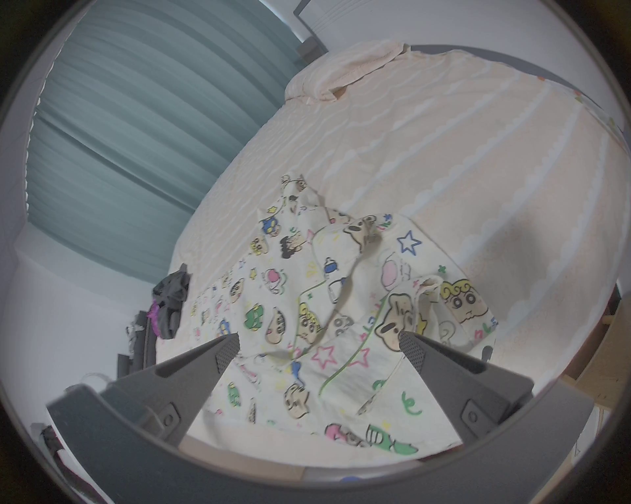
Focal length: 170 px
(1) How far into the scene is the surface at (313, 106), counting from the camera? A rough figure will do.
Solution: 50 cm or so.
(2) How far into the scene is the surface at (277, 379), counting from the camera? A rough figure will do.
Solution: 19 cm or so.
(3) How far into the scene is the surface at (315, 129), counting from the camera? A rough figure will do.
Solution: 41 cm or so.
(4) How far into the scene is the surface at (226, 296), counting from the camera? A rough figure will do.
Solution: 36 cm or so.
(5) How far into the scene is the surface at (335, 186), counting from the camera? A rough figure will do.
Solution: 27 cm or so.
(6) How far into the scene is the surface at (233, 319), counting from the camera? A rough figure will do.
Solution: 30 cm or so.
